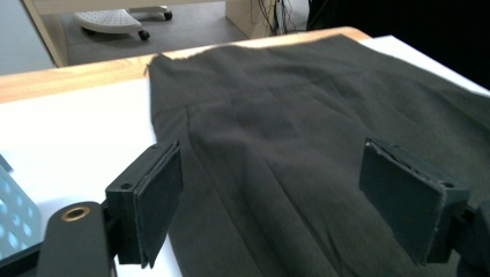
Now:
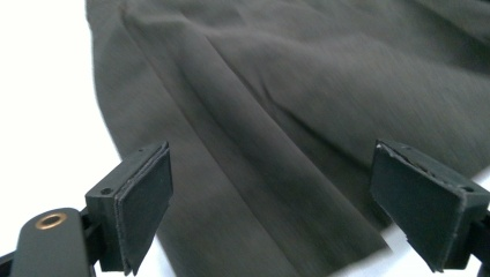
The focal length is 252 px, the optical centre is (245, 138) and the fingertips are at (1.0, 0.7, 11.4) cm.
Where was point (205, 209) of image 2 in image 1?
out of view
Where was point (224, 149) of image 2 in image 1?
out of view
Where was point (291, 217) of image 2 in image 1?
out of view
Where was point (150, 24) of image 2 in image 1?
[214, 143]
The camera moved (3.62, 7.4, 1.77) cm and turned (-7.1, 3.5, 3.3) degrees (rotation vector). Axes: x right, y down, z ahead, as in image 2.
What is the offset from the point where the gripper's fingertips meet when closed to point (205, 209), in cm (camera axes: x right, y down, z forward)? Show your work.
Same point in image 1: out of view, so can't triangulate
Depth ~ 12.3 cm
Right of the camera = (x - centre x) * depth / focal length = (205 - 245) * 12.3 / 252 = -2.0 cm
Down from the camera = (y - centre y) * depth / focal length = (209 - 138) * 12.3 / 252 = 3.5 cm
From the fingertips = (right, down, depth) - fingertips = (-2.0, 3.5, 12.3) - (1.0, 0.7, 11.4) = (-3.0, 2.8, 0.9) cm
Between the fingers? no
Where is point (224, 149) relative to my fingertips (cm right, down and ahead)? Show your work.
Same point in image 1: out of view, so can't triangulate
Depth ~ 15.3 cm
Right of the camera = (x - centre x) * depth / focal length = (224 - 245) * 15.3 / 252 = -1.3 cm
Down from the camera = (y - centre y) * depth / focal length = (149 - 138) * 15.3 / 252 = 0.7 cm
From the fingertips = (right, down, depth) - fingertips = (-1.3, 0.7, 15.3) - (1.0, 0.7, 11.4) = (-2.3, 0.0, 3.9) cm
Between the fingers? no
